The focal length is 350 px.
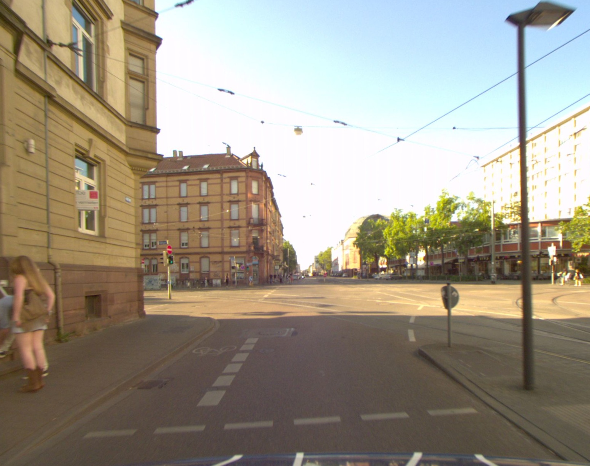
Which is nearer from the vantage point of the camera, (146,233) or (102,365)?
(102,365)

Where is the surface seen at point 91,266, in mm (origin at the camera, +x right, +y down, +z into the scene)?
(-5436, 918, 9339)

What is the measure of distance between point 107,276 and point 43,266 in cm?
253

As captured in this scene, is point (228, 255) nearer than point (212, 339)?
No

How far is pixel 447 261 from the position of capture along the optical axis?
66725 millimetres

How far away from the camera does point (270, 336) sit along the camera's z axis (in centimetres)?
910

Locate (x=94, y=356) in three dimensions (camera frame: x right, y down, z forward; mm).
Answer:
(-4003, 2469, 6737)

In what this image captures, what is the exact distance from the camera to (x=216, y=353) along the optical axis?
726cm

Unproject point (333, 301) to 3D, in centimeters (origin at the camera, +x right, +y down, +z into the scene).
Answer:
(262, 471, 2351)

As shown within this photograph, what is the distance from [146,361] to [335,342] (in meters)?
4.61

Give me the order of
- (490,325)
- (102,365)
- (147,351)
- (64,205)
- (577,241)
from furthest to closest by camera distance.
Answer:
(577,241) > (490,325) > (64,205) > (147,351) > (102,365)

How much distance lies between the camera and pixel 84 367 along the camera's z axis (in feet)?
19.7

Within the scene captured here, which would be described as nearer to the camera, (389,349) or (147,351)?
(147,351)

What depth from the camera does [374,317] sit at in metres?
14.5

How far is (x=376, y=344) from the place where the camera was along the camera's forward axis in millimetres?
8514

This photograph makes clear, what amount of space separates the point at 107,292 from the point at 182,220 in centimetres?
4399

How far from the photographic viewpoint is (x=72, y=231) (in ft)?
28.4

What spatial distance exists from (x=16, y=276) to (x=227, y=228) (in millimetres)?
46684

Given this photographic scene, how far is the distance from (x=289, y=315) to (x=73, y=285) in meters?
7.06

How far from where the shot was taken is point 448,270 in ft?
231

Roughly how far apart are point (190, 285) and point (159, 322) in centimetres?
3175

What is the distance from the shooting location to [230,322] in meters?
12.0

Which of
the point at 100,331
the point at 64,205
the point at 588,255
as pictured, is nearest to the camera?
the point at 64,205
